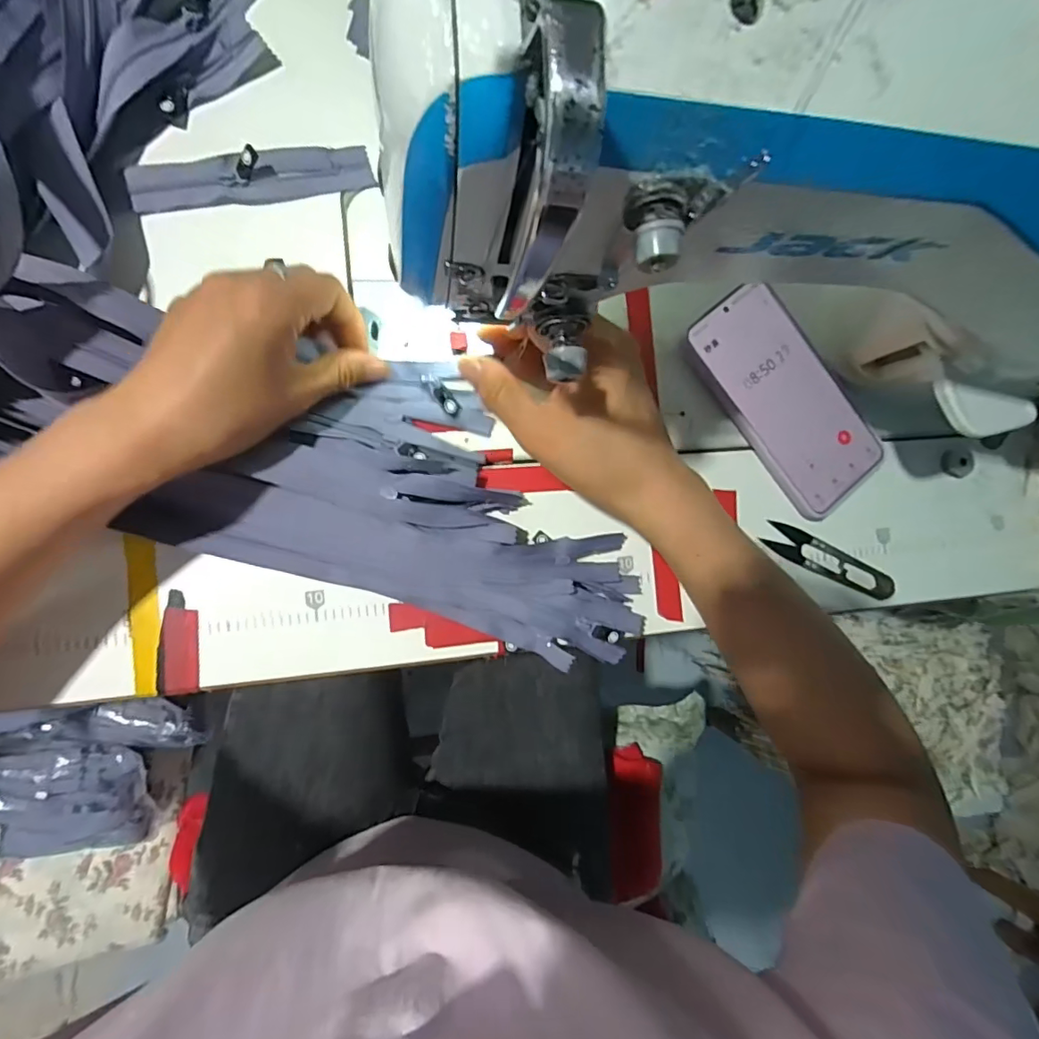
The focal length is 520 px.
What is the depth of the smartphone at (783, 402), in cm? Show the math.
Edges: (716, 305), (853, 491)
Physical size across the view ≈ 15.7 cm
Apparent size = √((853 − 716)² + (491 − 305)²) = 231 px
Depth = focal length × physical size ÷ apparent size = 520 × 15.7 ÷ 231 = 35.3 cm
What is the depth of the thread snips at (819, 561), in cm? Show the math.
Edges: (768, 523), (895, 587)
Physical size across the view ≈ 9.9 cm
Apparent size = √((895 − 768)² + (587 − 523)²) = 142 px
Depth = focal length × physical size ÷ apparent size = 520 × 9.9 ÷ 142 = 36.3 cm
